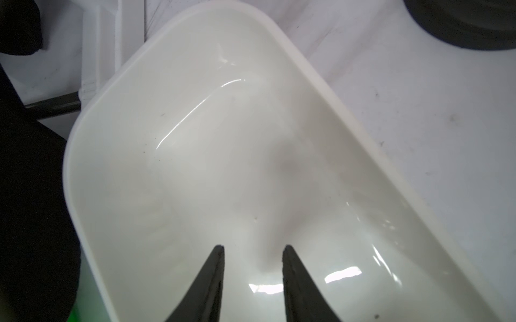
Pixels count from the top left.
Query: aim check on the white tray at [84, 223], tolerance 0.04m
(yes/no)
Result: No
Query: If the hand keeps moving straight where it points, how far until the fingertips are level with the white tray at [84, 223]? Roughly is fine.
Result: 0.02m
